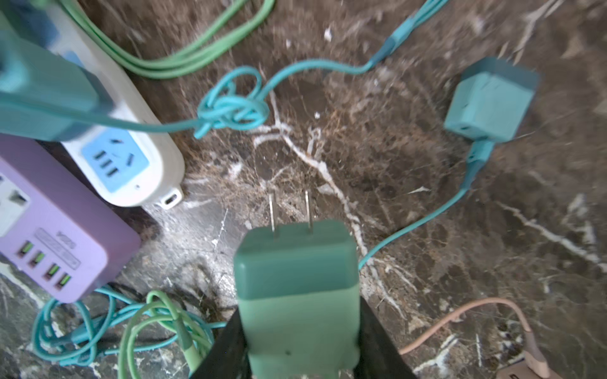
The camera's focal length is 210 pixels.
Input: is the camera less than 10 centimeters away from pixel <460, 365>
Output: No.
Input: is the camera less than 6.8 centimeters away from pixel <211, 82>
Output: No.
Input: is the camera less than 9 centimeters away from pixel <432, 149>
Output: No.
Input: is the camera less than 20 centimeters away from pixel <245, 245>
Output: Yes.
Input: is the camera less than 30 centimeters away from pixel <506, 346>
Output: Yes.
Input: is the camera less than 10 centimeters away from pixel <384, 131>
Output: No.
